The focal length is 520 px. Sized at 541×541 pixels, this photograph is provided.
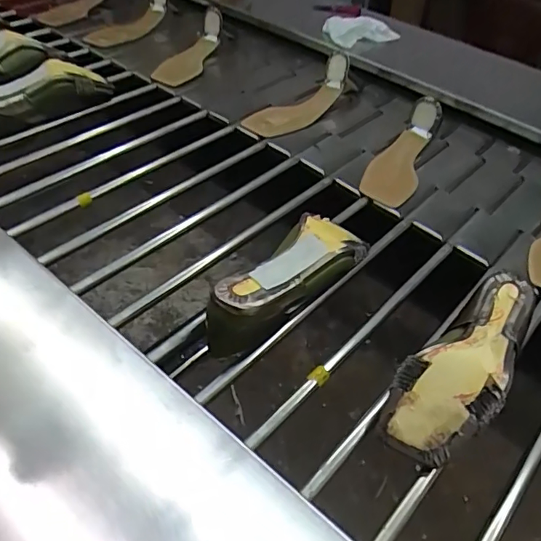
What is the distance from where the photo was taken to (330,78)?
868 millimetres

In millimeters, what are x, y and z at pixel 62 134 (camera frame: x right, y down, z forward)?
(-311, -204, 770)

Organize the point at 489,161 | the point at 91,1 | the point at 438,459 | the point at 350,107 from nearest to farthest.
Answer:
the point at 438,459, the point at 489,161, the point at 350,107, the point at 91,1

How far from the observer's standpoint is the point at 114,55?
946mm

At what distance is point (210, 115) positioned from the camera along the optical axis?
2.704 feet

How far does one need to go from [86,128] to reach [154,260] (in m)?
0.23

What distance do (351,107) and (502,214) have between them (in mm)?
352

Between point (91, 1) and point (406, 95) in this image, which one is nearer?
point (406, 95)

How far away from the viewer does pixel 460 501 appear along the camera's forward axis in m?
0.62

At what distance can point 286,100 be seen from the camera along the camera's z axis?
0.90 m

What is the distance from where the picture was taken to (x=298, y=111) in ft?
2.78

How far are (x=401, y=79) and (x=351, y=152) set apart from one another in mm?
243

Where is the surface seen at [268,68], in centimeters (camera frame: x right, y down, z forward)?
(-0.3, -38.0, 97.1)

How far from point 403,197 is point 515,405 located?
0.30 metres

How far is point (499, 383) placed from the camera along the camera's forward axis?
0.44m

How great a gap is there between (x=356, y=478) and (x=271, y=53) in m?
0.78

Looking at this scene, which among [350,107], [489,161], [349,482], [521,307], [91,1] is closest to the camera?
[521,307]

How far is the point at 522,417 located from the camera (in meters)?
0.61

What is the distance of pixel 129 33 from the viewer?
1010 mm

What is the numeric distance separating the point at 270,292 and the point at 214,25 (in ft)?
2.28

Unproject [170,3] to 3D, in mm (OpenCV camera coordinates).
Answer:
(-200, -534, 1033)

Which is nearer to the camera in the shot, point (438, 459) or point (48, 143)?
point (438, 459)

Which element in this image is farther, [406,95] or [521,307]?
[406,95]
